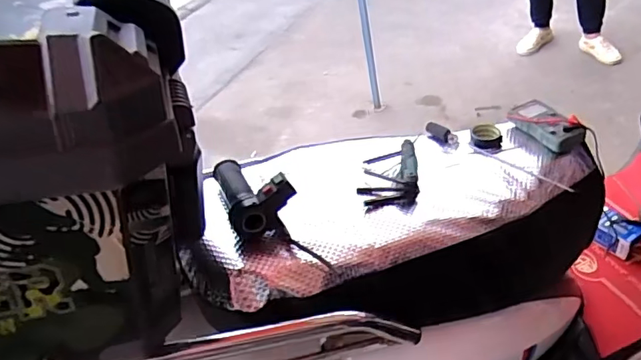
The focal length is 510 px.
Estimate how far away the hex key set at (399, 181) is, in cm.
71.0
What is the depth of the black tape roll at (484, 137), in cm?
81.8
